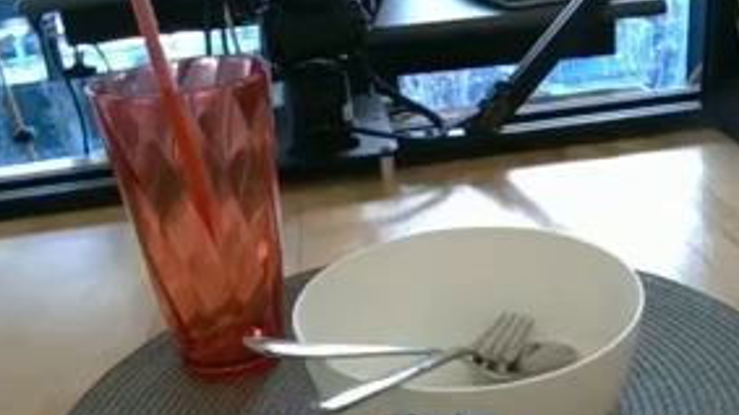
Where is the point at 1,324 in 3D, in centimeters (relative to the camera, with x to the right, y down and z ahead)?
(-24.2, 7.8, 55.0)

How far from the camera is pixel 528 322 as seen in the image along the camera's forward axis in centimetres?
43.0

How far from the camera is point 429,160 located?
766 mm

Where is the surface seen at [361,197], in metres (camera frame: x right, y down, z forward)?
(-0.006, -0.007, 0.709)

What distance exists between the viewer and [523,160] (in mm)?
754

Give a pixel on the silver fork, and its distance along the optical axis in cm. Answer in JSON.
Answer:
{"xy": [505, 335], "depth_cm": 43.5}

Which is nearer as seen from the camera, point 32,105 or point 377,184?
point 377,184

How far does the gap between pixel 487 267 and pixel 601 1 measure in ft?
1.251

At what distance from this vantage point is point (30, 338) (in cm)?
52.9

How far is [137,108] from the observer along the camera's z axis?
40.3cm

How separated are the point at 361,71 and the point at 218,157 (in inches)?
13.51

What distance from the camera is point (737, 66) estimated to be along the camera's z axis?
29.61 inches

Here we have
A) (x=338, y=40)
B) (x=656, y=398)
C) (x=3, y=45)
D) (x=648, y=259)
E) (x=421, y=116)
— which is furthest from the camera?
(x=3, y=45)

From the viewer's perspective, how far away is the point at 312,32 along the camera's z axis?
27.72 inches

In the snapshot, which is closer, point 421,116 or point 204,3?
point 204,3

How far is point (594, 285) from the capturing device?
0.405 m

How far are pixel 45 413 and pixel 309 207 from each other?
308 millimetres
